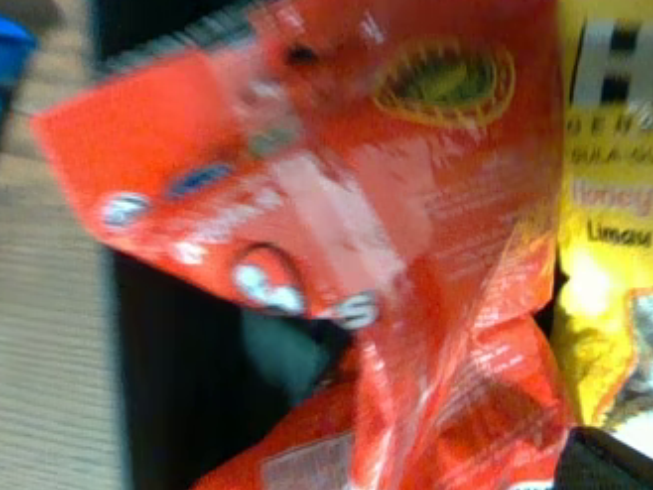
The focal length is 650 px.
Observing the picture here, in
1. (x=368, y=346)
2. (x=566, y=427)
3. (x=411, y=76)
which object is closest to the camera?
(x=368, y=346)

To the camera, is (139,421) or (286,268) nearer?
(286,268)

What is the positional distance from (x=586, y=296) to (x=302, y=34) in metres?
0.09

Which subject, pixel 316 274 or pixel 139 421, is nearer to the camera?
pixel 316 274

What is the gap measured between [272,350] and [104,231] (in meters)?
0.09

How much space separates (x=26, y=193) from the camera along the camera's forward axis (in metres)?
0.23

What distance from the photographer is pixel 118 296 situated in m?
0.14

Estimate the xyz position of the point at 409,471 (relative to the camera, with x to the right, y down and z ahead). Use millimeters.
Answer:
(16, 45, 133)

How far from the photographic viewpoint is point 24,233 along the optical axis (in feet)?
0.75

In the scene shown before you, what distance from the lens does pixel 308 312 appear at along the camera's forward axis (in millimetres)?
112

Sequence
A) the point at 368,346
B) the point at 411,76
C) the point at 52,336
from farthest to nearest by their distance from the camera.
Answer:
the point at 52,336
the point at 411,76
the point at 368,346

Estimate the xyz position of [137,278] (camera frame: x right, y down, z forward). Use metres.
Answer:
(-0.044, 0.008, 0.145)

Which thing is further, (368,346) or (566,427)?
(566,427)

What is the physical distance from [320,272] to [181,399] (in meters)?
0.07

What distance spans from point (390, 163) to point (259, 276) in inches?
1.28

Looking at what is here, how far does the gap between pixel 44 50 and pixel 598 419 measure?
0.672ft

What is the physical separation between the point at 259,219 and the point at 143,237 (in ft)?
0.08

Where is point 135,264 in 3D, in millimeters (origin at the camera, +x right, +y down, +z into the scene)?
(-44, 5, 144)

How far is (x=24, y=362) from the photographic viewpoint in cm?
23.7

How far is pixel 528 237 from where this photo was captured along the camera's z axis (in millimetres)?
136

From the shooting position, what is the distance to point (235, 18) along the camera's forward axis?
13.3 centimetres

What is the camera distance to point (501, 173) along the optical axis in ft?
0.42

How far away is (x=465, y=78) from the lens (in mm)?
132
